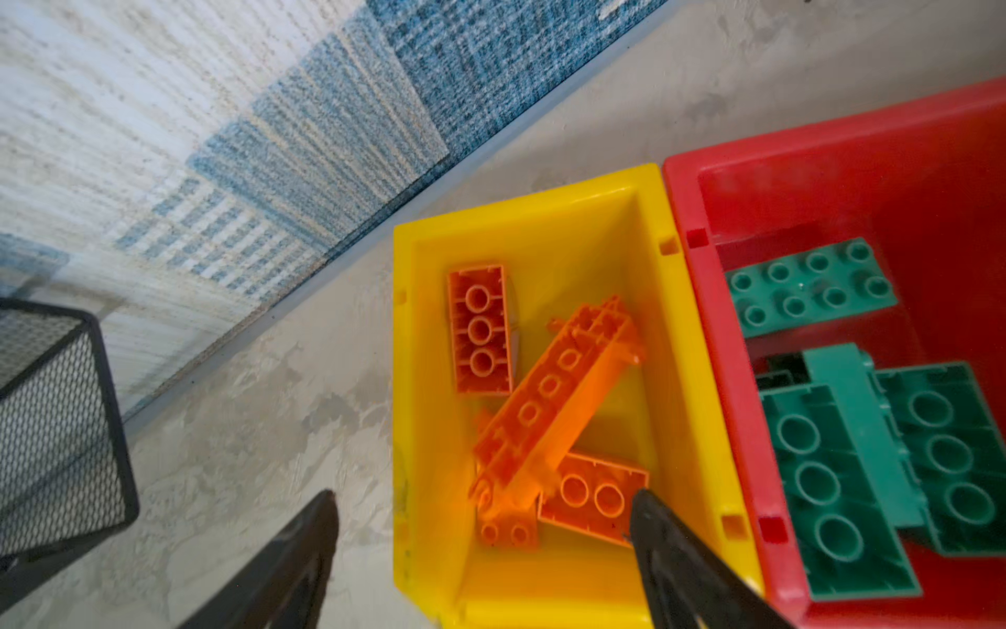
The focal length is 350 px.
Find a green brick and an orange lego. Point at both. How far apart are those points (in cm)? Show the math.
Green brick: at (829, 282), depth ~ 16.1 cm
Orange lego: at (588, 507), depth ~ 16.7 cm
Gap across the image ~ 14.8 cm
Depth gap = 16.7 - 16.1 = 0.6 cm
Total distance = sqrt(gap across the image**2 + depth gap**2) = sqrt(14.8**2 + 0.6**2) = 14.8 cm
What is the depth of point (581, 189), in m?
0.148
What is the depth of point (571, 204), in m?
0.149
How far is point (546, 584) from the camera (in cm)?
15.4
